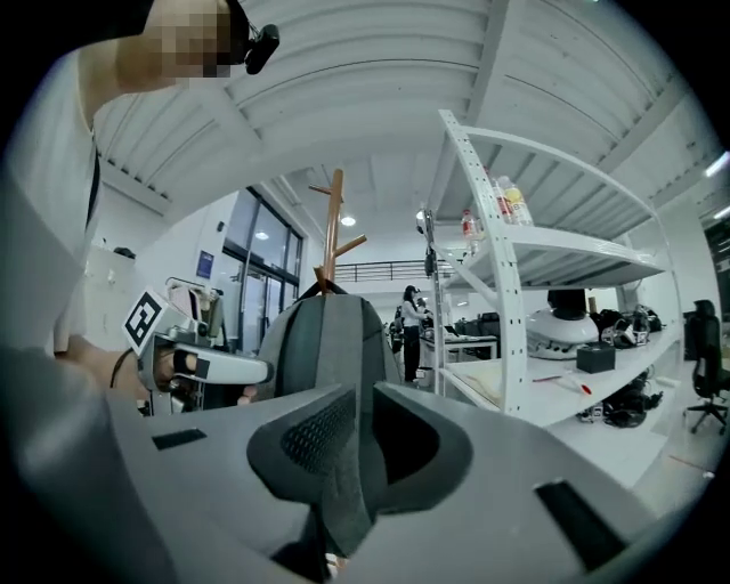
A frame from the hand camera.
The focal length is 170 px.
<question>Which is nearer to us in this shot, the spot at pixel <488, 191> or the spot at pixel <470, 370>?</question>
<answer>spot at pixel <488, 191></answer>
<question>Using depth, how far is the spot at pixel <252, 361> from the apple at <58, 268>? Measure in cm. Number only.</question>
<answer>Apple not found.</answer>
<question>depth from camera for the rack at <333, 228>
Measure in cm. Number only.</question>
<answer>44.9</answer>
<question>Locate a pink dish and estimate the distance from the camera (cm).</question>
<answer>No pink dish in view.</answer>
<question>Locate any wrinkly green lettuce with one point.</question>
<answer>Not visible.</answer>
